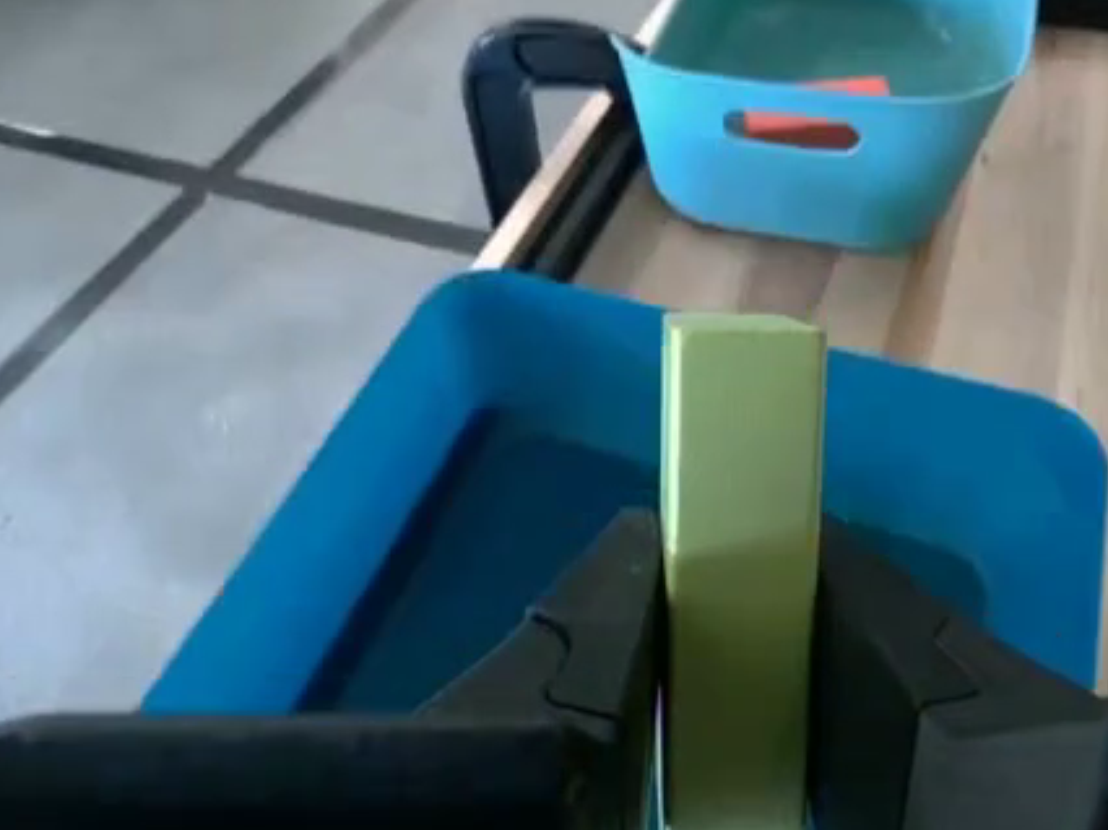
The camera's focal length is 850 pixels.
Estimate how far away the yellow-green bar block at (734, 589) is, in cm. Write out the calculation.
Physical size ~ 1.5 cm
Edge pixels: (664, 589), (815, 589)
Size in the image = 815 - 664 = 151 px
Depth = focal length * physical size / size in the image = 850 * 1.5 / 151 = 8.4 cm
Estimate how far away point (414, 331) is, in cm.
24.3
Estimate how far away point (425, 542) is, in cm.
26.7
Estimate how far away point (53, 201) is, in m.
1.83
